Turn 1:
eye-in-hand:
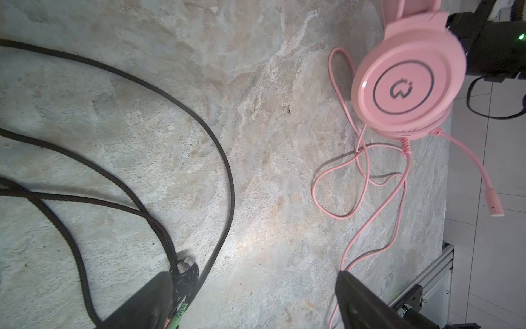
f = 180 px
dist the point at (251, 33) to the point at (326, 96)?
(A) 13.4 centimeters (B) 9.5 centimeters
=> (A) 13.4 centimeters
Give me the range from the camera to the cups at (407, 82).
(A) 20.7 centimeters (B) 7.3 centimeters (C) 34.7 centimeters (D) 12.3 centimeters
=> (A) 20.7 centimeters
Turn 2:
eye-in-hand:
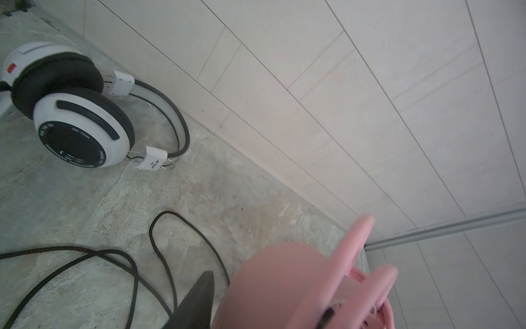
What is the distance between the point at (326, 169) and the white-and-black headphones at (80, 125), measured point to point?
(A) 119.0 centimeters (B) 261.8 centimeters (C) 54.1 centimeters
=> (C) 54.1 centimeters
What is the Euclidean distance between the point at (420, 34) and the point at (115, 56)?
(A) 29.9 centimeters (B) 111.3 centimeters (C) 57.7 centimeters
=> (C) 57.7 centimeters
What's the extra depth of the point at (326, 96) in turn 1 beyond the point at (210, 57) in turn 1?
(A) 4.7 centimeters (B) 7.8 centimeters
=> (B) 7.8 centimeters
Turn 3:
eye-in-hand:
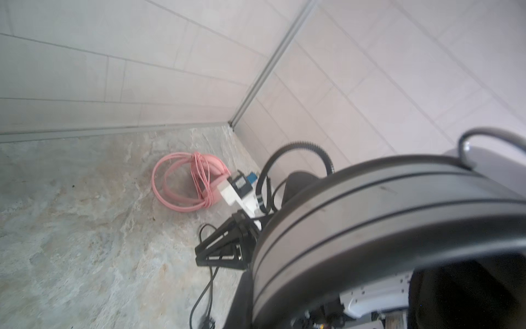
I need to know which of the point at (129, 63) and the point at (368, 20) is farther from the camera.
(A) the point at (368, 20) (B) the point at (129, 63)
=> (A) the point at (368, 20)
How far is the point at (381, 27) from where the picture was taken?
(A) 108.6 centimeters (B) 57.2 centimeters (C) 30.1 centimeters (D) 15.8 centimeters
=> (B) 57.2 centimeters
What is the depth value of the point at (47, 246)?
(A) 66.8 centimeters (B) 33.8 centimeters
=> (B) 33.8 centimeters
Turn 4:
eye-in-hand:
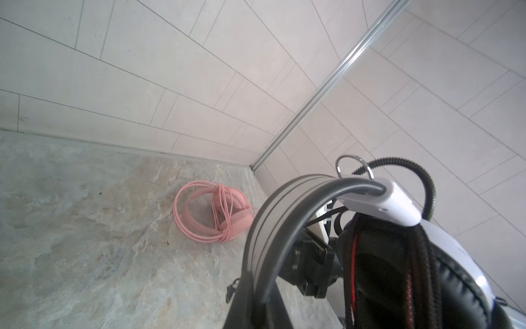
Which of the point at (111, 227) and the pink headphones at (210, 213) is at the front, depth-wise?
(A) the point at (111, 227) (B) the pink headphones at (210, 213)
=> (A) the point at (111, 227)
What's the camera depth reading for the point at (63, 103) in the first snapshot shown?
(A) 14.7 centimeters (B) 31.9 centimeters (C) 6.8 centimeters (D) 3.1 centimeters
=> (A) 14.7 centimeters
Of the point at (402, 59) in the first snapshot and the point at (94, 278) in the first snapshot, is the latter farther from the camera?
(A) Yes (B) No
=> (B) No
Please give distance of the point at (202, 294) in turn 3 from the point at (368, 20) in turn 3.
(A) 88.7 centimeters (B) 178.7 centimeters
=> (A) 88.7 centimeters
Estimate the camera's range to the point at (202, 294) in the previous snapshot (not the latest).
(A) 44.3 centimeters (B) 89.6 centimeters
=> (A) 44.3 centimeters
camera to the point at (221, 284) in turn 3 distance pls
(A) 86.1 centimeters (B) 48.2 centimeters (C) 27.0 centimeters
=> (B) 48.2 centimeters
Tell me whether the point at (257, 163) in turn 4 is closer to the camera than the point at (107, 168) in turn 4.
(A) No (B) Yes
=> (A) No
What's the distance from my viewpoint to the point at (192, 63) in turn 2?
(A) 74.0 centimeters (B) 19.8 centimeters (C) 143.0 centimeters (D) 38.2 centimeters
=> (D) 38.2 centimeters
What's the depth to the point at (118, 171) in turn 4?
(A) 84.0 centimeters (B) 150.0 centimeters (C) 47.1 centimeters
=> (C) 47.1 centimeters
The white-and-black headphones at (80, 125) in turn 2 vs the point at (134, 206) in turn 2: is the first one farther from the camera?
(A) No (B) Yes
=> (A) No
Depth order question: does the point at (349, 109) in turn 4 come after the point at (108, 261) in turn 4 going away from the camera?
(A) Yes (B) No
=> (A) Yes
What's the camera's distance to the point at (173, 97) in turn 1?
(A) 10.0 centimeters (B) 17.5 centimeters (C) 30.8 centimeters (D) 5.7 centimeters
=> (B) 17.5 centimeters
